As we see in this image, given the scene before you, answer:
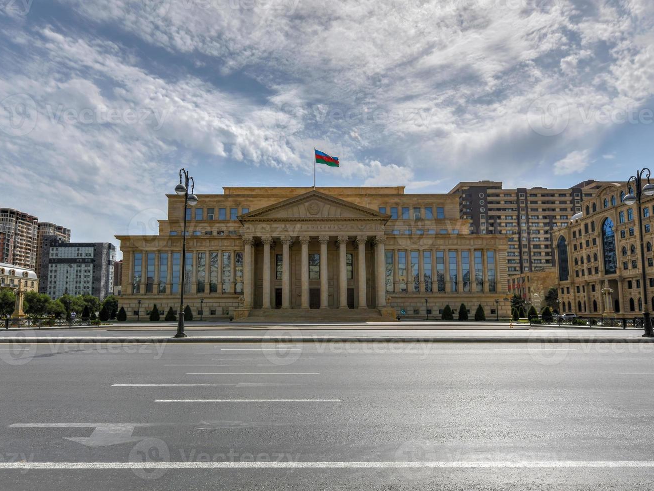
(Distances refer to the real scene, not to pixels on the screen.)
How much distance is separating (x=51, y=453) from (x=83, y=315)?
6582 centimetres

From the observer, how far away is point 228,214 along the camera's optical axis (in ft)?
253

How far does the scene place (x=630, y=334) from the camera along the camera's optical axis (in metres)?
29.0

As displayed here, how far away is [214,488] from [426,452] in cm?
274

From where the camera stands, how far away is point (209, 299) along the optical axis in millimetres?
69886

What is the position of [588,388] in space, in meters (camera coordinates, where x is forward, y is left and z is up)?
(10.28, -5.70, -3.12)

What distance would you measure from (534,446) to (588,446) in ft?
2.45

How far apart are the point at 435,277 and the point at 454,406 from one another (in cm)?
6383

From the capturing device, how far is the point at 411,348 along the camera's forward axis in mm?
18934

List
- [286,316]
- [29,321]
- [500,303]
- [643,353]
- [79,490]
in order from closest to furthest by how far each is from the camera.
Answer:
1. [79,490]
2. [643,353]
3. [29,321]
4. [286,316]
5. [500,303]

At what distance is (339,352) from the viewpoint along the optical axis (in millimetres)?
17360

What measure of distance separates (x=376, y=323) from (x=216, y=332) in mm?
23069

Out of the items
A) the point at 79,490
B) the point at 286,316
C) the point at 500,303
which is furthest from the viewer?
the point at 500,303

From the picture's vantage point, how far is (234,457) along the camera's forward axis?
5827mm

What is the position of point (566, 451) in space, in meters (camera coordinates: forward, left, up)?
(6.14, -3.13, -2.69)

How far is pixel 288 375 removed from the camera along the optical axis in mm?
11807

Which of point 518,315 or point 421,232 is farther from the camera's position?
point 421,232

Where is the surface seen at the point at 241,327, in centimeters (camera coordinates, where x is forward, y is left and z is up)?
(4011, 744, -711)

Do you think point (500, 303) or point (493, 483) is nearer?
point (493, 483)

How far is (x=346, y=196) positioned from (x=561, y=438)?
7360 cm

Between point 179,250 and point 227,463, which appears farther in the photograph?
point 179,250

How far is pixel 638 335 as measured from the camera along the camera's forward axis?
87.2ft

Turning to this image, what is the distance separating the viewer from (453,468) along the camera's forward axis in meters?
5.57
